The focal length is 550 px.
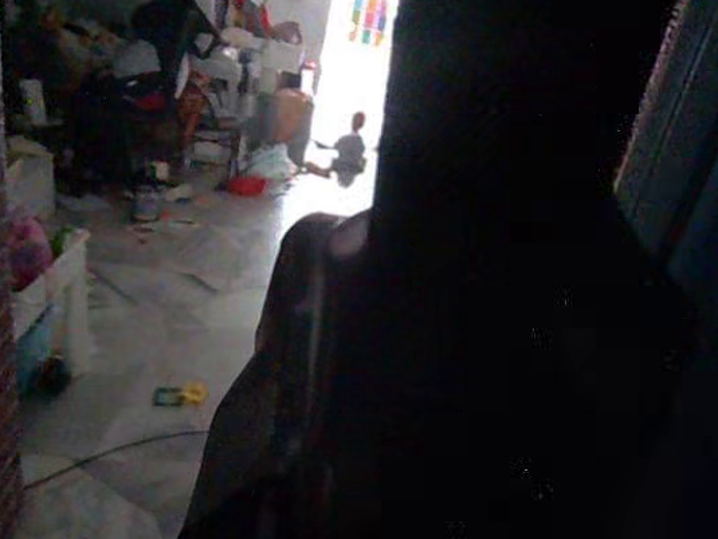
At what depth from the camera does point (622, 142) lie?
0.209 feet

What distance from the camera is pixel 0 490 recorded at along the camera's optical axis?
2.884 ft

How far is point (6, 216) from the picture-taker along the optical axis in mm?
786

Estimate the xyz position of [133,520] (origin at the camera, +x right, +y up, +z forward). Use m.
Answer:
(-0.431, -0.481, 1.029)

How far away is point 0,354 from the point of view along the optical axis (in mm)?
819

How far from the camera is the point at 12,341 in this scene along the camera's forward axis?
0.862 meters

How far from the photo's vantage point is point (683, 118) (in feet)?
2.251

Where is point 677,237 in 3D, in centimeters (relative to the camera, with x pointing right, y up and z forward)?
(42.0, 4.2, 72.8)

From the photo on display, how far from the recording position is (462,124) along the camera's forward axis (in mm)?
63

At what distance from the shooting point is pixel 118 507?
1.048 m

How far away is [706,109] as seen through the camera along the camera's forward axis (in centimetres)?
67.7

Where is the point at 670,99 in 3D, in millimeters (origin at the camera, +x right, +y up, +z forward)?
(386, 211, 682)
